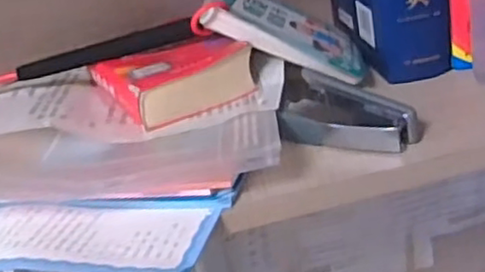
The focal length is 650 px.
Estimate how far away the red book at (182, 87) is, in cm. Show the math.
Endpoints: (96, 84), (251, 47)
Physical size ~ 12.8 cm
Apparent size = sqrt((251 - 96)**2 + (84 - 47)**2) = 159 px
Distance from the camera = focal length * physical size / apparent size = 650 * 12.8 / 159 = 52.3 cm
